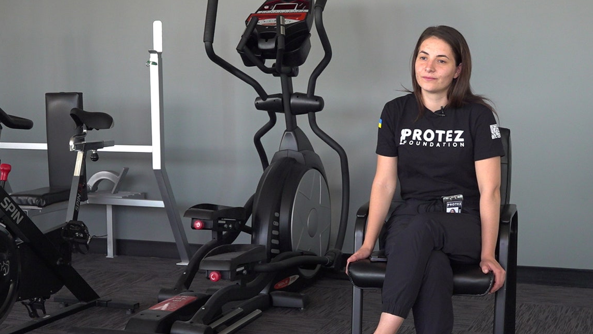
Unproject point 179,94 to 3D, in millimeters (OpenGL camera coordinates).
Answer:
(-757, 465, -4273)

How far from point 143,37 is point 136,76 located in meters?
0.26

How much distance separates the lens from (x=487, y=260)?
2044 millimetres

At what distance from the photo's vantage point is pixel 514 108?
11.9 ft

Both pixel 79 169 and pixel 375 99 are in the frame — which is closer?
pixel 79 169

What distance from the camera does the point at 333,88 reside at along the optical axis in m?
3.96

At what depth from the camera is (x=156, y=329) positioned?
2380 mm

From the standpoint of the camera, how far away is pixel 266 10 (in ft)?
10.8

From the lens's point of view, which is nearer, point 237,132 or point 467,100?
point 467,100

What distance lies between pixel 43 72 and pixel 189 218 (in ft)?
4.72

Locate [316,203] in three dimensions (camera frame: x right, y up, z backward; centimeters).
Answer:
(11, -19, -350)

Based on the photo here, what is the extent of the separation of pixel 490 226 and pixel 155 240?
279 centimetres

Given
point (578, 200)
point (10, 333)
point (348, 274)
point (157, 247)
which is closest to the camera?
point (348, 274)

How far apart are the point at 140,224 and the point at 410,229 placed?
2765mm

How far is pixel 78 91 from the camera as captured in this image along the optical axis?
4.48 m

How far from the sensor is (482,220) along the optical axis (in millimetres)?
2147

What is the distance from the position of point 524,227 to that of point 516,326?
2.94 ft

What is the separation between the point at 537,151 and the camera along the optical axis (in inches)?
142

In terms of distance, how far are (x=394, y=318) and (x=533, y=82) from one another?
2.11 meters

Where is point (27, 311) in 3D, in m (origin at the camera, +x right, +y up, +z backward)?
(-1.26, -0.68, -3.12)

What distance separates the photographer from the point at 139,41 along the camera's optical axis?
14.2 feet

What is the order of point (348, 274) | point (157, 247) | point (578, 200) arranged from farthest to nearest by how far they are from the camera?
point (157, 247)
point (578, 200)
point (348, 274)
